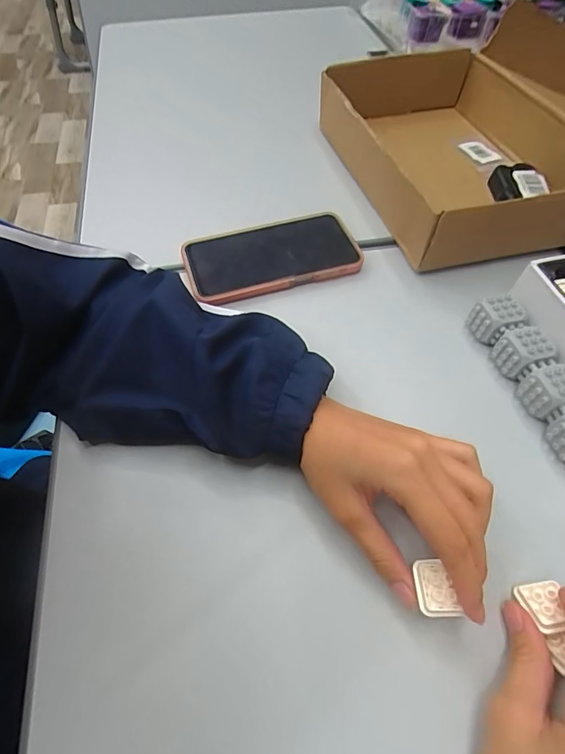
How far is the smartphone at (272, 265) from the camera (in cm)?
41.7
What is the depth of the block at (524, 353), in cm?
33.8
